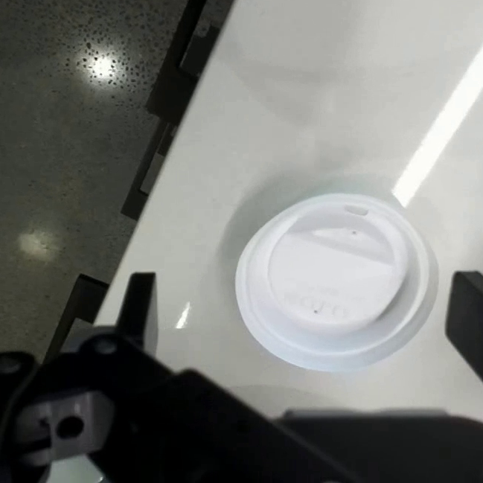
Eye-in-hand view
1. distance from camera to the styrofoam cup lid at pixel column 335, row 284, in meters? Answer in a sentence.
From the viewpoint of this photo, the styrofoam cup lid at pixel column 335, row 284 is 0.270m away.
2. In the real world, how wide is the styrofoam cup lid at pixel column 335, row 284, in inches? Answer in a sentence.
The estimated width of the styrofoam cup lid at pixel column 335, row 284 is 3.7in.
